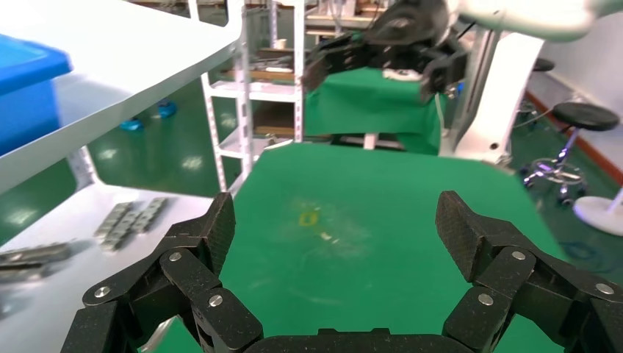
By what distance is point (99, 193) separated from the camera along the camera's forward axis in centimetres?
74.6

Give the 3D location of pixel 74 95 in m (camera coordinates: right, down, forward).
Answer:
(-0.273, -0.098, 0.364)

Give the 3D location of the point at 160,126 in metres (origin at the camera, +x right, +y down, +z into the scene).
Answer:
(-1.090, -0.386, 2.285)

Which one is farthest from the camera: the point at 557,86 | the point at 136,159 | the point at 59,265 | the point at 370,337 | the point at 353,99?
the point at 557,86

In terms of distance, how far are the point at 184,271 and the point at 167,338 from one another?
34.2cm

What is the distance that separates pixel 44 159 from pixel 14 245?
50.5 cm

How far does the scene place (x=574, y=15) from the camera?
464mm

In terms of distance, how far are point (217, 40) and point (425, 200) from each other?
471 millimetres

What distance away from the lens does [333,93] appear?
1202 millimetres

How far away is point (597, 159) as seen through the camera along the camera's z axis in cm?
212.7

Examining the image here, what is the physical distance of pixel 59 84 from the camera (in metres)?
0.378

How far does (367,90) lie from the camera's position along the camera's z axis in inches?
47.03

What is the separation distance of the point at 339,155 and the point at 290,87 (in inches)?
30.47

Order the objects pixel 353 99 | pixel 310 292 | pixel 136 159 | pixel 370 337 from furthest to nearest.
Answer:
pixel 136 159
pixel 353 99
pixel 310 292
pixel 370 337

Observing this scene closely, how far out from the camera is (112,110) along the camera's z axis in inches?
12.83

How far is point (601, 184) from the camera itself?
196.3cm

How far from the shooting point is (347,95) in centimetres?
120.4

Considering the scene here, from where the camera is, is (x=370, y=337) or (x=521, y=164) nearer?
(x=370, y=337)

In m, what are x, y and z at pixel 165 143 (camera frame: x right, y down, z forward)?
(-0.959, -0.241, 2.082)

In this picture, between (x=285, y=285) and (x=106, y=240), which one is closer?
(x=285, y=285)

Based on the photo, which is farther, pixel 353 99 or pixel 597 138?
pixel 597 138

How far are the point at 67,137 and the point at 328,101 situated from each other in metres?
1.011

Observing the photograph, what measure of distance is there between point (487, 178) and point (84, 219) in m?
0.872
